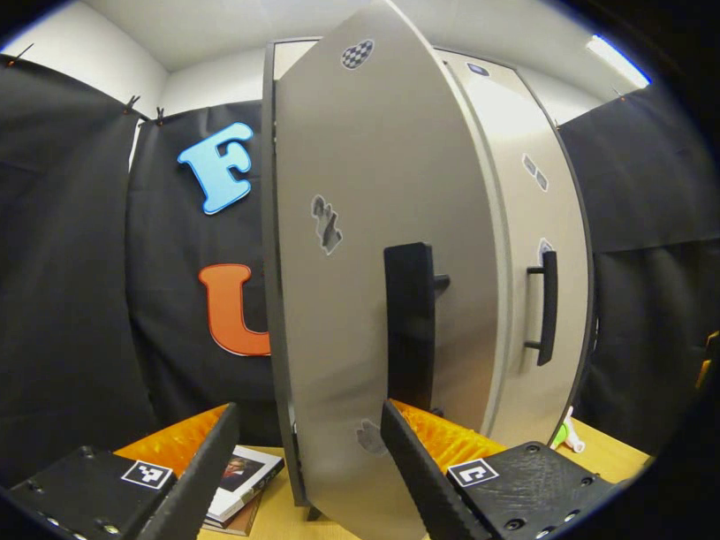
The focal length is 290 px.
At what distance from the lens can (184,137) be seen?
774 mm

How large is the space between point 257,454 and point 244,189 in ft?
2.912

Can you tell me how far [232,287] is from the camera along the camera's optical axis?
0.795 m

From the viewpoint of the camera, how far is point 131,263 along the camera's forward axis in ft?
2.242

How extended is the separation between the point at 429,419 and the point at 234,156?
0.983 m

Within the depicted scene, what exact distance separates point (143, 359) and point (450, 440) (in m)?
0.971

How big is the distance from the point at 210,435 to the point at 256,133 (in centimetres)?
101.5

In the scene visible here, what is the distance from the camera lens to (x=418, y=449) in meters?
0.091

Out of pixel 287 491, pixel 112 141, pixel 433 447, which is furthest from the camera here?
pixel 112 141

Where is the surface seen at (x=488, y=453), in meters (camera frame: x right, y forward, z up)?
(0.055, 0.080, -0.079)

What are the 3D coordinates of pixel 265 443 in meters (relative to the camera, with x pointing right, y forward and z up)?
(-0.297, 0.747, -0.668)

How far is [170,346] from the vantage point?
2.341ft

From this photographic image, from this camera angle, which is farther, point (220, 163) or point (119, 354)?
point (220, 163)

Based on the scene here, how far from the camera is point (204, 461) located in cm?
6.9

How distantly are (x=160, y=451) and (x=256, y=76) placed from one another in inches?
56.02

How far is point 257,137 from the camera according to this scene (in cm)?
83.4

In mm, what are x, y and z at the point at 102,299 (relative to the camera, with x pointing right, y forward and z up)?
(-714, 539, -84)

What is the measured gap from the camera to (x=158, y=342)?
70.2 centimetres

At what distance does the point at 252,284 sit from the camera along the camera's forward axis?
81.1 centimetres

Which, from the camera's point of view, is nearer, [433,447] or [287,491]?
[433,447]

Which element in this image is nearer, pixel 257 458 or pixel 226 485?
pixel 226 485

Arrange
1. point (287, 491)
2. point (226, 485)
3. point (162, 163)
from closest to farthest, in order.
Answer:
1. point (226, 485)
2. point (287, 491)
3. point (162, 163)

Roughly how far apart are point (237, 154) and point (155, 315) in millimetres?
670
